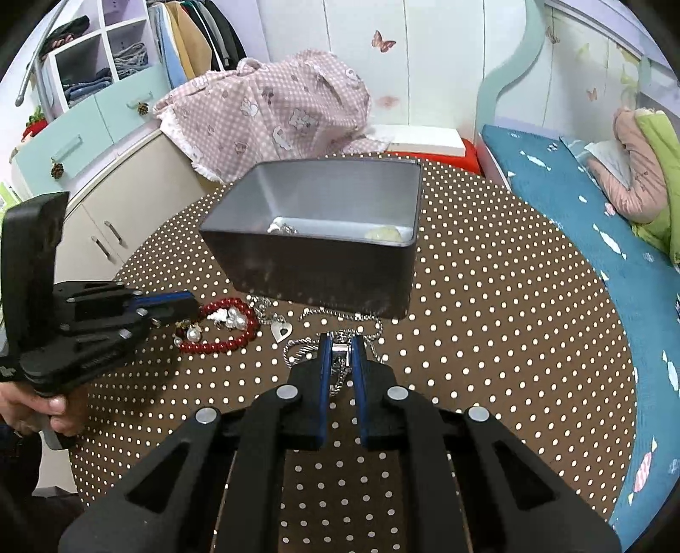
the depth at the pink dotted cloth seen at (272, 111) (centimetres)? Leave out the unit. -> 68.4
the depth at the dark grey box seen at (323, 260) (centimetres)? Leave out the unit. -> 14.5
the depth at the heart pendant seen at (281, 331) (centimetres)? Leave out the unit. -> 17.9
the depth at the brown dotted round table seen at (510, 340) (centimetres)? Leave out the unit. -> 14.7
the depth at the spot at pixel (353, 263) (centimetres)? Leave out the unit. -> 14.0
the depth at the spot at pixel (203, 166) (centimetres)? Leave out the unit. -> 83.5
